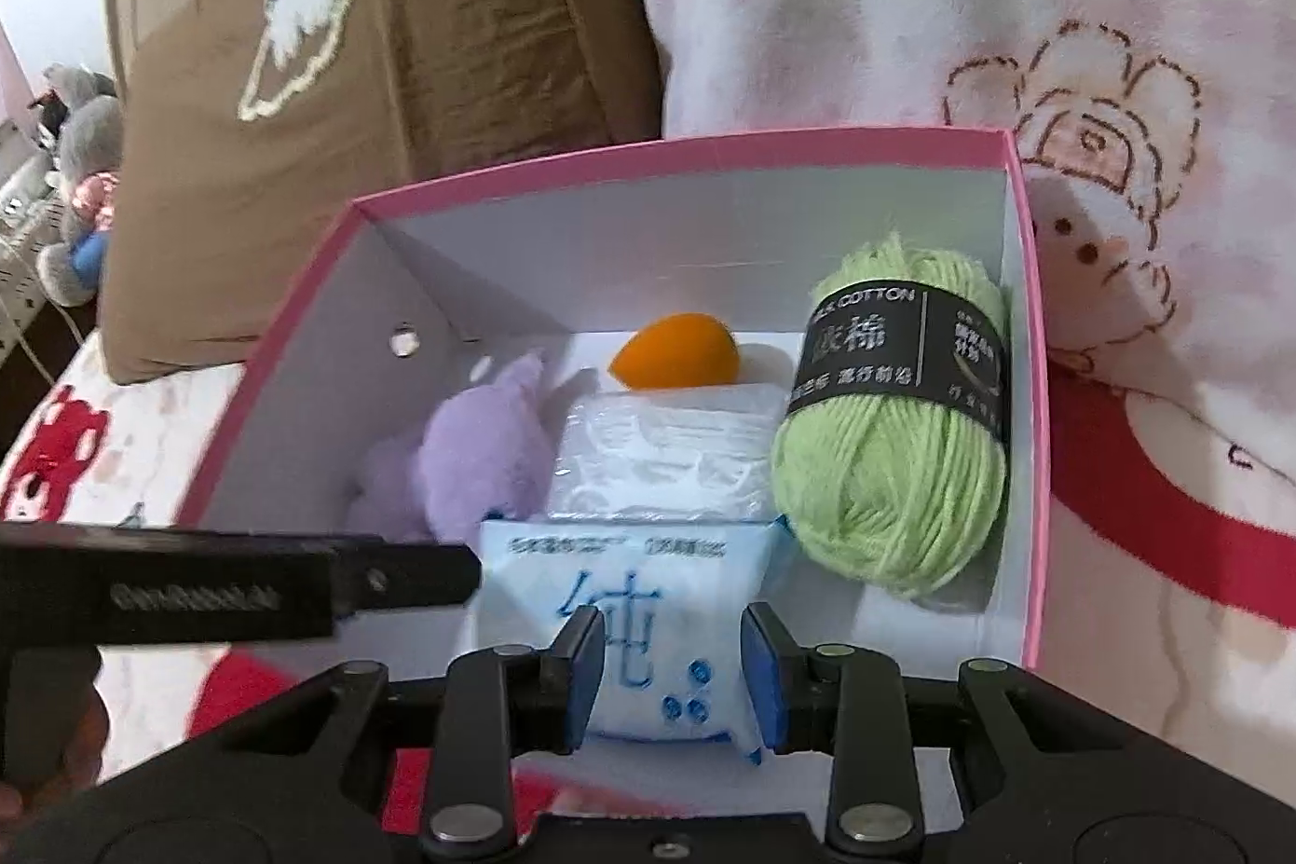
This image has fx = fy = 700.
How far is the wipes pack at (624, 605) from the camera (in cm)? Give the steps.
True span: about 7.3 cm
Opposite edges: (607, 735), (635, 524)
Span in the image = sqrt((635 - 607)^2 + (735 - 524)^2) = 213 px
Distance from the camera = focal length * true span / span in the image = 700 * 7.3 / 213 = 24.0 cm
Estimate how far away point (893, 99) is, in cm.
21.2
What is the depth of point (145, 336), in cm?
48.0
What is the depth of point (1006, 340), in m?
0.206
